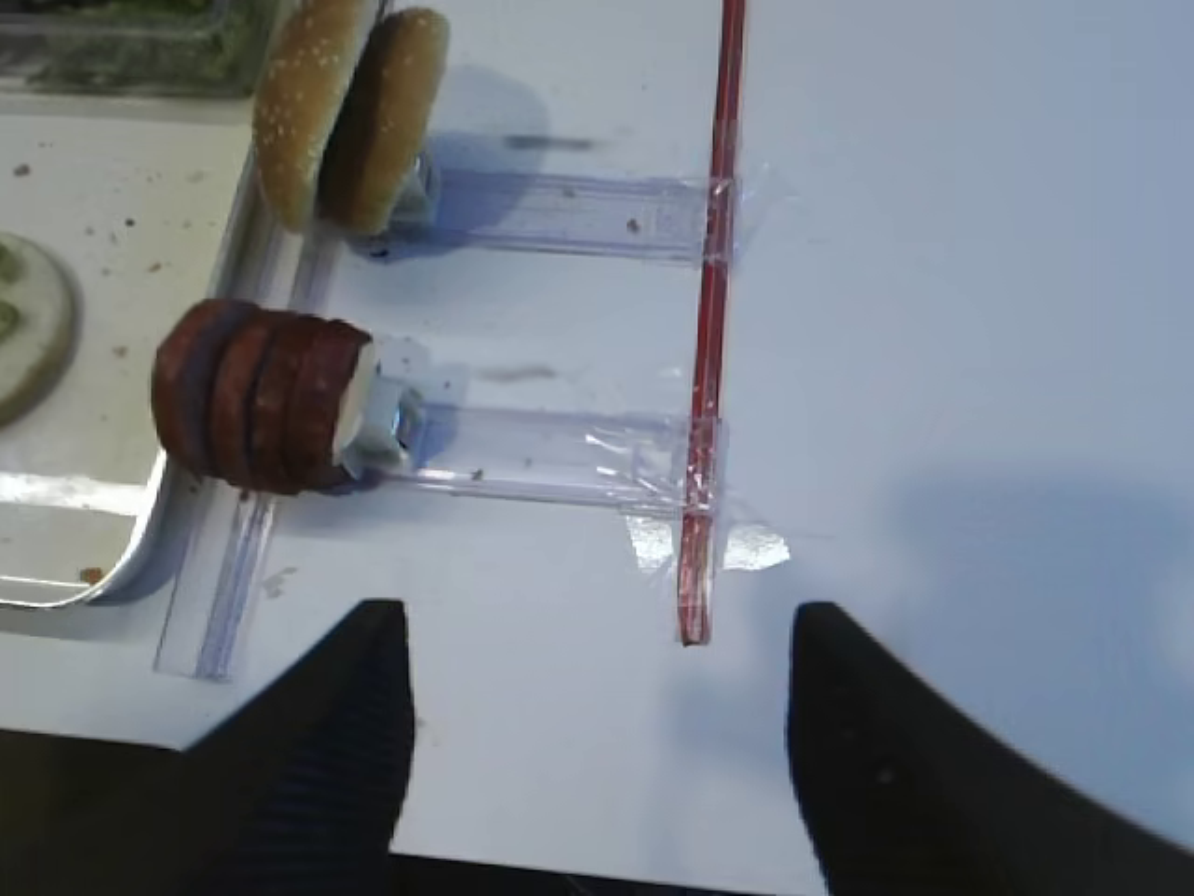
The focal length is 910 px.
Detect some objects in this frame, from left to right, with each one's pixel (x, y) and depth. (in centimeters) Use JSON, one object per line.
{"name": "round beige food", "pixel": [36, 297], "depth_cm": 36.9}
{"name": "clear plastic container", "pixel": [118, 47], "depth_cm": 38.9}
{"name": "metal tray", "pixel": [146, 219], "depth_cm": 39.4}
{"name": "sesame burger bun", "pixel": [316, 55], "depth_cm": 29.2}
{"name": "red sausage slice", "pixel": [329, 368], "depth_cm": 30.8}
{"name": "sesame burger bun", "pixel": [383, 124], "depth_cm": 31.0}
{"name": "clear plastic channel", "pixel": [665, 221], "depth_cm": 38.7}
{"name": "red plastic strip", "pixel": [696, 553], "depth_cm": 33.7}

